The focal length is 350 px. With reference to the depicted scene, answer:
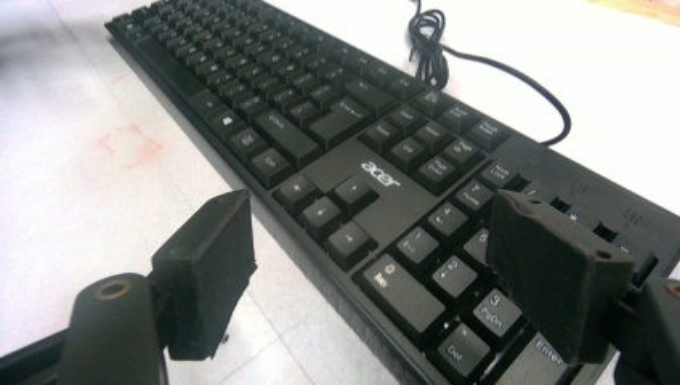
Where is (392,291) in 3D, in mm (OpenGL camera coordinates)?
(20, -38, -133)

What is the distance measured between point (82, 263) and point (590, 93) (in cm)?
32.3

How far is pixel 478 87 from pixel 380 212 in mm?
144

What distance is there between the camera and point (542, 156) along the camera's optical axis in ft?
0.57

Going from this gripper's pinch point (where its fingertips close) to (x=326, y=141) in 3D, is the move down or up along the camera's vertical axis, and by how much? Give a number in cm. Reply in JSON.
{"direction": "up", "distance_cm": 3.3}

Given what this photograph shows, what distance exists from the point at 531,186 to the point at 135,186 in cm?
21.3

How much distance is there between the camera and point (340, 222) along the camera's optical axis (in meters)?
0.16

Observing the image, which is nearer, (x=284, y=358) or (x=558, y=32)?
(x=284, y=358)

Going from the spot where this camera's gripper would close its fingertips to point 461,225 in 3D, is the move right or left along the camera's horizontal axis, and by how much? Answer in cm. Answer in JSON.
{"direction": "right", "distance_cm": 4.3}

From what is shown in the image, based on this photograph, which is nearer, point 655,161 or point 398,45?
point 655,161

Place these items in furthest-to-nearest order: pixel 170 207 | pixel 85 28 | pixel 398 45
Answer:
pixel 85 28 > pixel 398 45 > pixel 170 207

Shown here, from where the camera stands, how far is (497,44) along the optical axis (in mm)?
286

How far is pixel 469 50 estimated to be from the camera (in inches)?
11.11

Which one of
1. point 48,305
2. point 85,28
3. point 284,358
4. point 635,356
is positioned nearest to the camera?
point 635,356

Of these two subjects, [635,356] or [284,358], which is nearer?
[635,356]

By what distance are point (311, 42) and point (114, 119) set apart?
0.504ft

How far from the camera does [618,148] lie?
0.662 ft

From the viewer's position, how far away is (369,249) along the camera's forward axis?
5.88 inches

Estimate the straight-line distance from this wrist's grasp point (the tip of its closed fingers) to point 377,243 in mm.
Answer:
42

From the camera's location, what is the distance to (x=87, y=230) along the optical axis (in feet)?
0.61

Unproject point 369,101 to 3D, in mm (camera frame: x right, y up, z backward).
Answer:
(18, 53, -206)

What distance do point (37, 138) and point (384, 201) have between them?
246mm

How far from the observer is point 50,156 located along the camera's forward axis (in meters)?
0.23

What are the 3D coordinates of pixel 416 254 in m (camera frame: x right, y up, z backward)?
(0.031, -0.025, -0.142)

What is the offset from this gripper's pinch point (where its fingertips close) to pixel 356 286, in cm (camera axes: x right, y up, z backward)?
(-0.2, -3.1, -2.8)

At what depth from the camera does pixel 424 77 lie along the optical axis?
0.26 m

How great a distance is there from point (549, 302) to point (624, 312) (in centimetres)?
1.4
